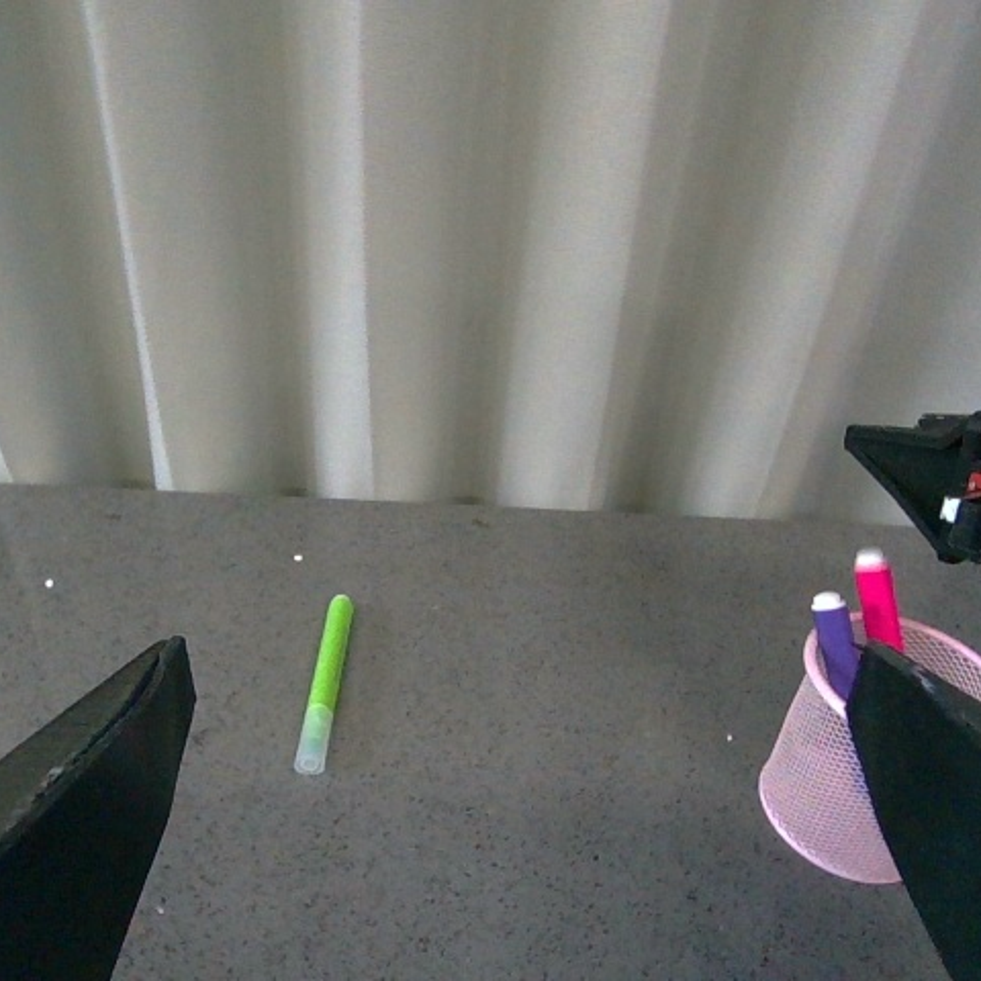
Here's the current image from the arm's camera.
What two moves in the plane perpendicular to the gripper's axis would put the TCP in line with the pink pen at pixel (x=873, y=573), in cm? 17.6 cm to the right and 12.9 cm down.
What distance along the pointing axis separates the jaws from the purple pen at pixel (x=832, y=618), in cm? 21.1 cm.
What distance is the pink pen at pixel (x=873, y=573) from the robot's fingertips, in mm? 299 mm.
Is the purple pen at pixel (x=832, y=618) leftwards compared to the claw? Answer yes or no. No.
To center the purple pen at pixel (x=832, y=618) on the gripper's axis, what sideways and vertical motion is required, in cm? 16.7 cm to the right and 15.7 cm down.
